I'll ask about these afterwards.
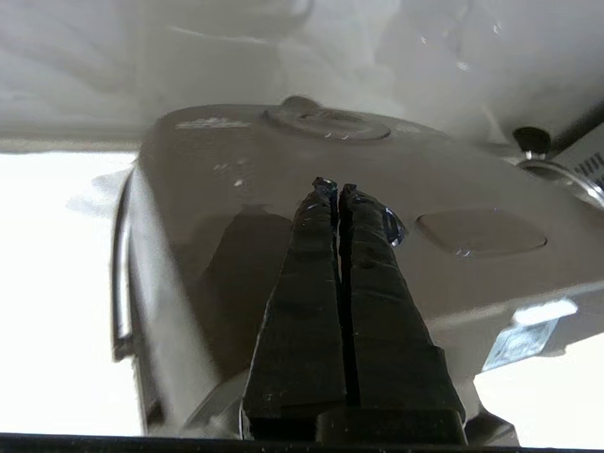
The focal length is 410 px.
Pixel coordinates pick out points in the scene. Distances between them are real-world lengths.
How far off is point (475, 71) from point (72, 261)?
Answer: roughly 55.5 cm
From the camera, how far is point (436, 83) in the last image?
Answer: roughly 57.0 cm
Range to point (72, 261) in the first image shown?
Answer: roughly 42.8 cm
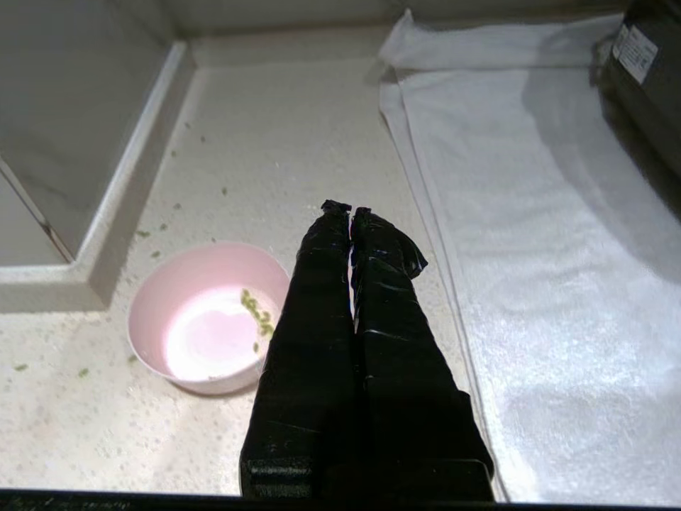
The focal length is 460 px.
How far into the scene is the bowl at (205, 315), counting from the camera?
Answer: roughly 36.1 cm
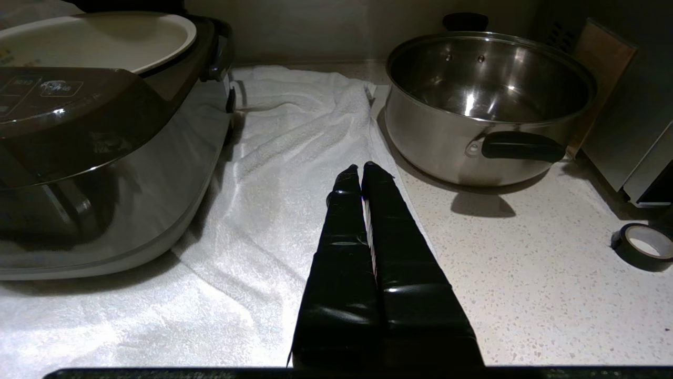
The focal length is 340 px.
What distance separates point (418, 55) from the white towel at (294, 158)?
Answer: roughly 23.6 cm
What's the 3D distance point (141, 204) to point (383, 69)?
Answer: roughly 47.2 cm
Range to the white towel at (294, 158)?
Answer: roughly 45.9 cm
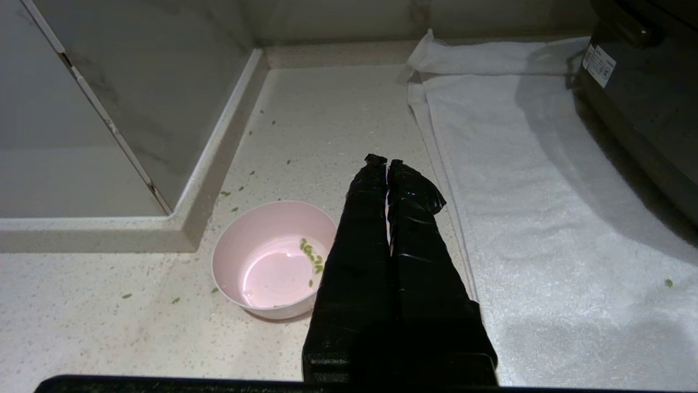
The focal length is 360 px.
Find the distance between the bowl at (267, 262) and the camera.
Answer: roughly 36.4 cm
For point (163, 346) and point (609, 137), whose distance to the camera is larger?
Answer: point (609, 137)
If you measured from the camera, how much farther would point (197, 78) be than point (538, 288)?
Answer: roughly 9.4 cm
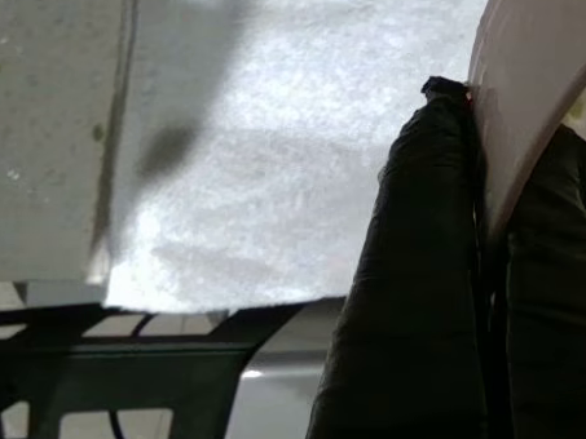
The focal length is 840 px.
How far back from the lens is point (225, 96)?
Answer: roughly 37.3 cm
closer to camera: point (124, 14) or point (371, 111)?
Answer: point (124, 14)
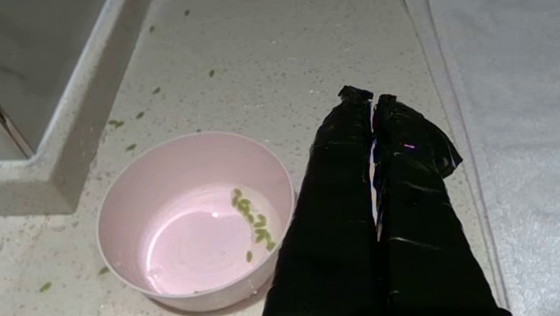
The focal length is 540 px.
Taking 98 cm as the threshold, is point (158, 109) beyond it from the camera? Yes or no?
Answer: no
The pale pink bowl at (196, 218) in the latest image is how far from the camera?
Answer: roughly 37.0 cm
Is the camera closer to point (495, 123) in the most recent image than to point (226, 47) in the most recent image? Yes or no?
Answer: yes
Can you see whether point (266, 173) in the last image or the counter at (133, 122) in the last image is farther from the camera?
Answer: the counter at (133, 122) in the last image
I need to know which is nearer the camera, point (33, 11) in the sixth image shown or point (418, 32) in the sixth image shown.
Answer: point (33, 11) in the sixth image shown
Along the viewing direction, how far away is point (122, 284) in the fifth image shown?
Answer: roughly 42.0 cm
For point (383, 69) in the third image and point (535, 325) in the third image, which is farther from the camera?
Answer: point (383, 69) in the third image
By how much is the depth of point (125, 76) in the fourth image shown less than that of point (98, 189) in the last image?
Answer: 9.2 cm
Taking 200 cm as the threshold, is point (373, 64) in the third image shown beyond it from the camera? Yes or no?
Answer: no
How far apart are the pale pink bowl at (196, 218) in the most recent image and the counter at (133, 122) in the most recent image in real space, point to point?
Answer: roughly 11.3 cm
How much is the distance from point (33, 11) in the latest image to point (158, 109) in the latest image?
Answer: roughly 11.4 cm
